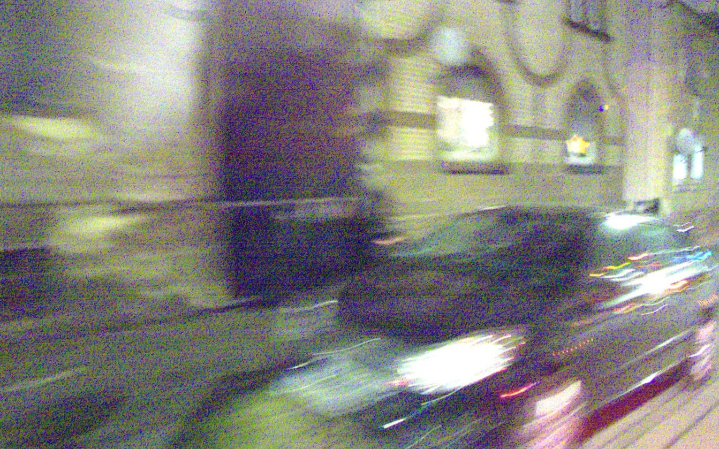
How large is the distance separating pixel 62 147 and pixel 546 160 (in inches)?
362

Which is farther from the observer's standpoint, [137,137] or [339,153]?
[339,153]

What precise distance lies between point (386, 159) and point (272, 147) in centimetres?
280

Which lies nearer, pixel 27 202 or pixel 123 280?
pixel 27 202

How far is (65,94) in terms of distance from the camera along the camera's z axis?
4.79 metres

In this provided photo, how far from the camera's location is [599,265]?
3981 mm

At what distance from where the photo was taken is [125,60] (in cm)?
504

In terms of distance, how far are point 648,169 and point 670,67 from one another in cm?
285

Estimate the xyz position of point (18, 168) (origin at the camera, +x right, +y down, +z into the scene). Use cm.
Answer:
(-301, -47, 446)

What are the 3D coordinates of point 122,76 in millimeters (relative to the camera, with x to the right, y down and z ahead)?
(-2333, -1403, 5005)

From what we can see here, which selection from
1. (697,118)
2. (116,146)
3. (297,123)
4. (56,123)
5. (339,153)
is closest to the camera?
(56,123)

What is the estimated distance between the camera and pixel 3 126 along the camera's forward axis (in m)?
4.34

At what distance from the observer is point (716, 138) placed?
19154 millimetres

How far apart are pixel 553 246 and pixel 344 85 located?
4.15 m

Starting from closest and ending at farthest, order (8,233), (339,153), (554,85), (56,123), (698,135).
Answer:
(8,233), (56,123), (339,153), (554,85), (698,135)

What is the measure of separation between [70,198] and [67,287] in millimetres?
788

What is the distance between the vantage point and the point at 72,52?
4706 millimetres

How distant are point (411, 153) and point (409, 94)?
0.85 metres

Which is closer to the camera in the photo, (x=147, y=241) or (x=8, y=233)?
(x=8, y=233)

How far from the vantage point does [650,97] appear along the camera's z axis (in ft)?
53.5

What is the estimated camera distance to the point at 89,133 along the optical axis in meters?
4.86

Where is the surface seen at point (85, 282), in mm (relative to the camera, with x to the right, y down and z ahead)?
(-2569, 524, 4826)

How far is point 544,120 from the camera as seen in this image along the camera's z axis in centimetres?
1096
